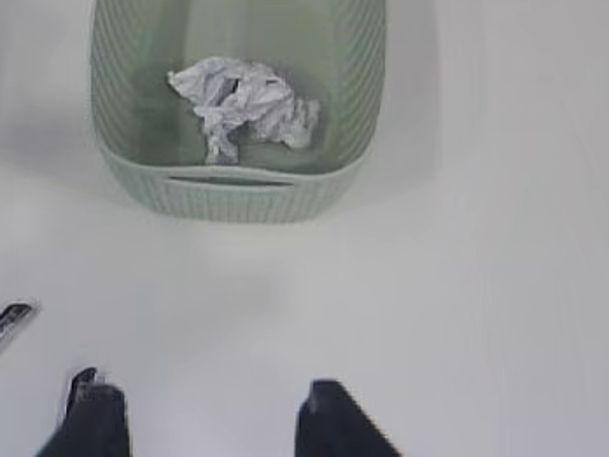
How far is the spot at pixel (571, 189) from me, looking through this camera?
Options: 32.5 cm | 85.5 cm | 52.7 cm

52.7 cm

need distance the spot at pixel (58, 32) to the spot at pixel (571, 189)
Options: 55.2 cm | 33.2 cm

33.2 cm

Find the distance between the spot at pixel (55, 186) and the camera.
Options: 75.2 cm | 50.3 cm

50.3 cm

